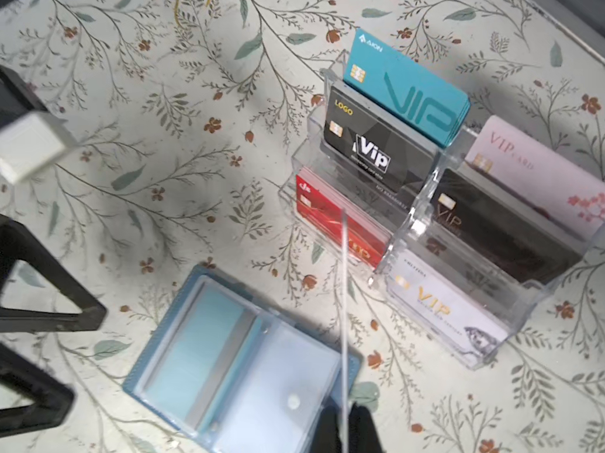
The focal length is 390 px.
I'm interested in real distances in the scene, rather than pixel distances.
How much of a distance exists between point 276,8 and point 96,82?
0.659 ft

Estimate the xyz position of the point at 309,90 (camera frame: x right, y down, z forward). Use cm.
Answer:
(0.8, -12.6, 38.5)

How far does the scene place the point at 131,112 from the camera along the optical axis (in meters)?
0.412

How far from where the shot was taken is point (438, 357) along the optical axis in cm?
29.7

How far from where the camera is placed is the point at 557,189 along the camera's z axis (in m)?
0.216

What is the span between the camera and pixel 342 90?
263mm

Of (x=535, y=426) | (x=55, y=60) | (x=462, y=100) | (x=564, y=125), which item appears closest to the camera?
(x=462, y=100)

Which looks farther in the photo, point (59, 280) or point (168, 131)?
point (168, 131)

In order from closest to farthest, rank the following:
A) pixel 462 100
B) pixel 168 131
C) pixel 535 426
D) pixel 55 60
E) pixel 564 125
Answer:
pixel 462 100
pixel 535 426
pixel 564 125
pixel 168 131
pixel 55 60

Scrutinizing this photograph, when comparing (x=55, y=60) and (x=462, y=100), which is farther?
(x=55, y=60)

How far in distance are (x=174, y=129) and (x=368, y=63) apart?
219 mm

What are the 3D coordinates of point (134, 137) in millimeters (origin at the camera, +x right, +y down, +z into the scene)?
(-161, -82, 402)

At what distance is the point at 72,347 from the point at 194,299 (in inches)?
4.23

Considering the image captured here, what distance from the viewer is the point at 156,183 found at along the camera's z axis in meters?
0.383

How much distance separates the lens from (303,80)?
0.390m

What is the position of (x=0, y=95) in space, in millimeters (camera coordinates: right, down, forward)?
(-136, -57, 195)

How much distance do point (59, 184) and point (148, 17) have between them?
193mm

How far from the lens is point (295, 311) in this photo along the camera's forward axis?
328 mm

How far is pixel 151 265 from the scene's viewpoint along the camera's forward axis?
14.23 inches

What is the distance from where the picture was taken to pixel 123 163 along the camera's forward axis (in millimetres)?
396

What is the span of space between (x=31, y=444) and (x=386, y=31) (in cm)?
45.3

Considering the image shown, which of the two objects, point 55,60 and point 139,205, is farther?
point 55,60

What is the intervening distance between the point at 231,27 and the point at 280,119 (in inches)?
4.91
